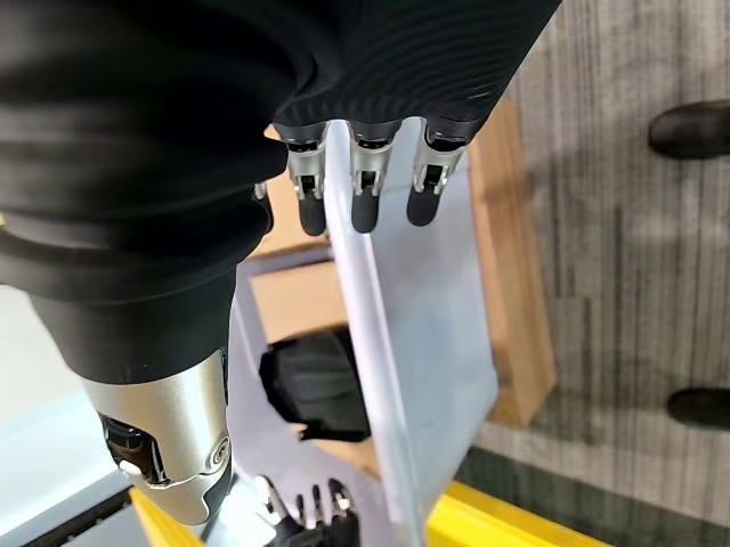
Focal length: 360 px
Is pixel x=553, y=345 less than 50 in away from where the picture was taken? Write 1 for yes and 0 for no. 1
For my depth test, please say which of pixel x=684, y=465 and pixel x=225, y=430 is the farther object. Use a full sentence. Ranking pixel x=684, y=465 and pixel x=225, y=430 by depth, the farther comes out as pixel x=684, y=465.
Estimate the distance between the camera and pixel x=378, y=96. Measure in inches. Use a full sentence. Pixel x=378, y=96 lies at roughly 3.2 in from the camera.
What is the Euclidean distance between pixel x=553, y=345 and pixel x=684, y=465? Measure in inches. Use a full sentence. Between pixel x=553, y=345 and pixel x=684, y=465, the distance is 10.3 in.
What distance separates pixel x=378, y=96 from pixel x=493, y=398? Measure in inches. Use a full sentence. A straight line from pixel x=378, y=96 to pixel x=493, y=398 would be 21.3 in long.
how much behind pixel x=456, y=416 is pixel x=557, y=92
Measure in inches. Use a full sentence. Behind pixel x=456, y=416, at a greater camera distance, sits pixel x=557, y=92, by 5.5 in.
